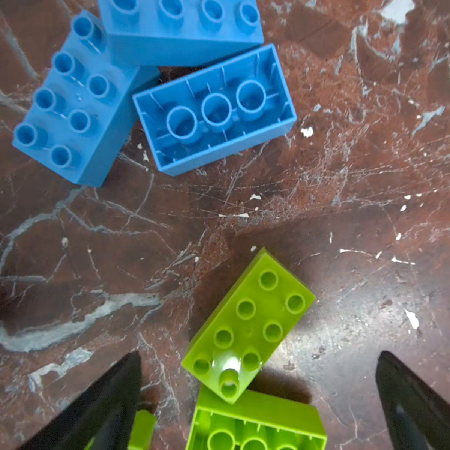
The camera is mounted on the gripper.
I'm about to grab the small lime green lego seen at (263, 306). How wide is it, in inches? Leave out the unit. 1.3
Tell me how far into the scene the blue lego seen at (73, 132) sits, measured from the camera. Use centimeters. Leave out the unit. 11.1
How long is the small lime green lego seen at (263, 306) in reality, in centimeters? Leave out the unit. 6.5
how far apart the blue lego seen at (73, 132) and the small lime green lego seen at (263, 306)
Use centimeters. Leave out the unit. 11.3
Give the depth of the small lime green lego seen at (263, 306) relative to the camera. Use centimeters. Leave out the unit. 12.0
